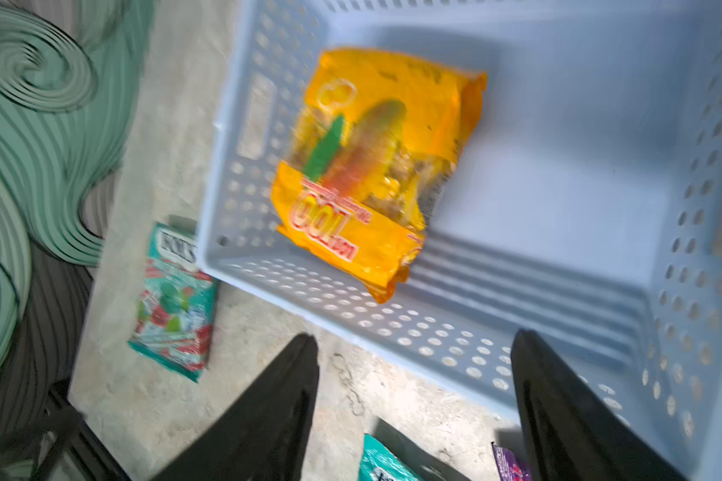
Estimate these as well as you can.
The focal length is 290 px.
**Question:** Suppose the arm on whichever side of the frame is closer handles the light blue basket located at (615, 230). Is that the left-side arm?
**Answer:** No

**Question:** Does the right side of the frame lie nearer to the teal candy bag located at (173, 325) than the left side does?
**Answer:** No

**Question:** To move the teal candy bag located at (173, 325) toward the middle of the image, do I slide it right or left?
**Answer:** Right

